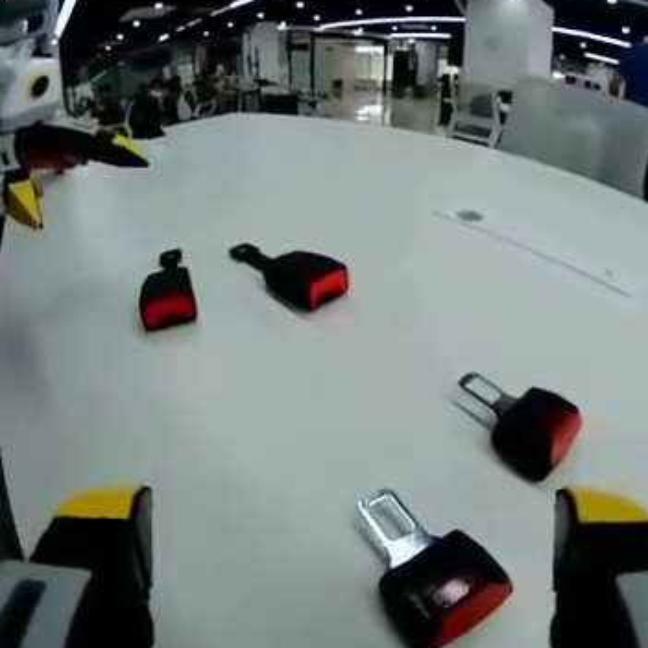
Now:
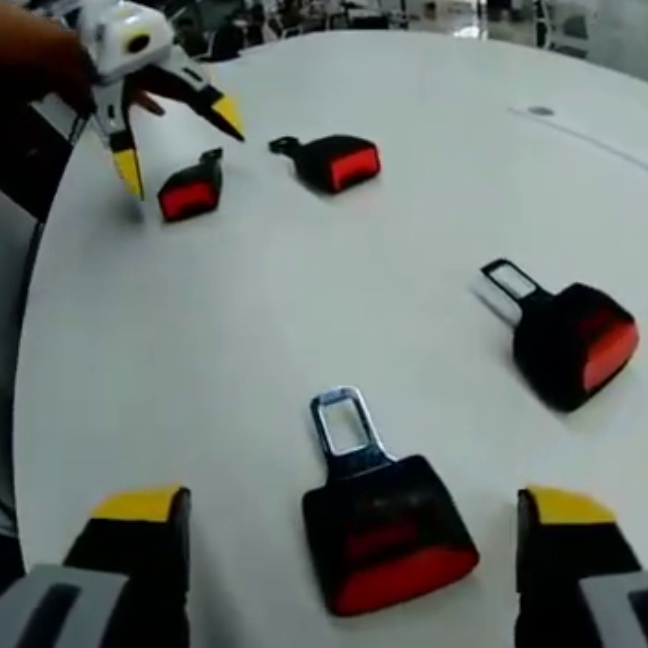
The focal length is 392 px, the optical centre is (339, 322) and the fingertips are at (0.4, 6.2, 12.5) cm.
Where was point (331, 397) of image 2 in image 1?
[371, 498]
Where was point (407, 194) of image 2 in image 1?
[374, 312]
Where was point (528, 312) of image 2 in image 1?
[501, 414]
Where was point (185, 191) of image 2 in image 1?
[165, 301]
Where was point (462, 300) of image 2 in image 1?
[443, 408]
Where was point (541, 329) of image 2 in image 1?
[512, 425]
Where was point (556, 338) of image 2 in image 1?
[527, 431]
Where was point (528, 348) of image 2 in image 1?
[504, 439]
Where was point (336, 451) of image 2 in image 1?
[389, 538]
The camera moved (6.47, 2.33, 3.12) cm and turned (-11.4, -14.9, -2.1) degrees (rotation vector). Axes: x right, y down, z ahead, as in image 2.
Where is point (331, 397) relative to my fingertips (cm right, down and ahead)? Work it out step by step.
Same point in image 1: (371, 498)
Lens distortion: significant, but it mostly cancels in the depth
Without the rotation = (371, 498) rotated by (11.4, 14.9, 2.1) degrees = (468, 420)
Disparity in x = 468 - 331 = 137 px
Pixels from centre = 468 - 339 = 129 px
Depth = (focal length × move right - pixels from centre × move ahead) / disparity = (392 × 6.47 - 129 × 3.12) / 137 = (2536.24 - 402.48) / 137 = 2133.76 / 137 = 15.6 cm
Right of the camera = (x - centre x) × depth / focal length = (331 - 339) × 15.6 / 392 = -0.3 cm
Down from the camera = (y - centre y) × depth / focal length = (397 - 322) × 15.6 / 392 = 3.0 cm
From the fingertips = (right, down, depth) - fingertips = (-0.3, 3.0, 15.6) - (0.4, 6.2, 12.5) = (-0.7, -3.2, 3.1) cm
Would closing now pinch that exact spot? no
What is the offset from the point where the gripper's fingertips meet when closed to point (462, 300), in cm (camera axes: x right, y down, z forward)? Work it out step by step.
Same point in image 1: (443, 408)
Lens distortion: small
Without the rotation = (443, 408) rotated by (11.4, 14.9, 2.1) degrees = (557, 339)
Disparity in x = 557 - 462 = 95 px
Pixels from centre = 557 - 339 = 218 px
Depth = (focal length × move right - pixels from centre × move ahead) / disparity = (392 × 6.47 - 218 × 3.12) / 95 = (2536.24 - 680.16) / 95 = 1856.08 / 95 = 19.5 cm
Right of the camera ≈ 6.4 cm
Down from the camera ≈ -1.2 cm
From the fingertips = (right, down, depth) - fingertips = (6.4, -1.2, 19.5) - (0.4, 6.2, 12.5) = (6.0, -7.4, 7.0) cm
Would closing now pinch that exact spot? no
